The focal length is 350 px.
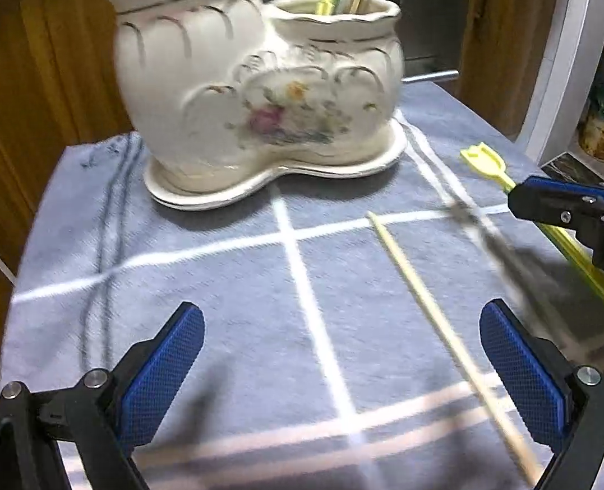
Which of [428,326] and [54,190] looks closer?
[428,326]

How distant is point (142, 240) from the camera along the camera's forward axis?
21.2 centimetres

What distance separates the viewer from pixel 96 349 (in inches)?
6.35

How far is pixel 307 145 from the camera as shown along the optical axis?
8.01 inches

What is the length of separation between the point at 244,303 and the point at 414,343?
0.090 meters

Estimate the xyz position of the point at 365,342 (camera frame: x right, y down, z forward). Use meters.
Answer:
(0.030, 0.048, 0.162)

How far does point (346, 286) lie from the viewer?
0.184m

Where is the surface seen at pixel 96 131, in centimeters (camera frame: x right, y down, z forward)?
(-31.9, -16.2, 44.0)

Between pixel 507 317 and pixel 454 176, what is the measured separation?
17.0cm

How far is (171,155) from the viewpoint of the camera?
0.599ft

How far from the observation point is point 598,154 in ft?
3.347

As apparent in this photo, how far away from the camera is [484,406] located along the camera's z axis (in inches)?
5.20

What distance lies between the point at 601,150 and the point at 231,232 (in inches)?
61.17

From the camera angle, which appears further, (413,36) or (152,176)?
(413,36)

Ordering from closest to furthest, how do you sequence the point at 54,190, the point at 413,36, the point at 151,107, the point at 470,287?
1. the point at 151,107
2. the point at 470,287
3. the point at 54,190
4. the point at 413,36

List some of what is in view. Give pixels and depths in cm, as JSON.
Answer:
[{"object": "checked cloth", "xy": [231, 281], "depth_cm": 19.0}]

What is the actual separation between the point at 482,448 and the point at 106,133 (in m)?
0.565

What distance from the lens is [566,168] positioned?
3.301 feet
